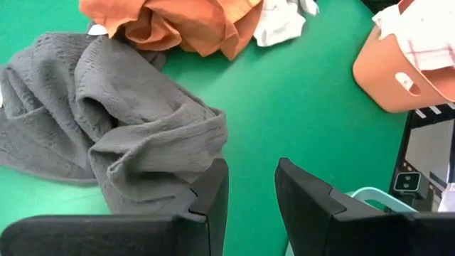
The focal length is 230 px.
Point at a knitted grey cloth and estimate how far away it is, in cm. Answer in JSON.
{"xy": [103, 124], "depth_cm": 26.0}
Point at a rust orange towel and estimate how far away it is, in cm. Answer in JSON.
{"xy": [209, 25], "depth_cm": 31.0}
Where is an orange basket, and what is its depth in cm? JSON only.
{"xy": [381, 62], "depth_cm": 45.4}
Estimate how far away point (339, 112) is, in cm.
47.6
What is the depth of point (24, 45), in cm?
31.6
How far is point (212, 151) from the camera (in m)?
0.28
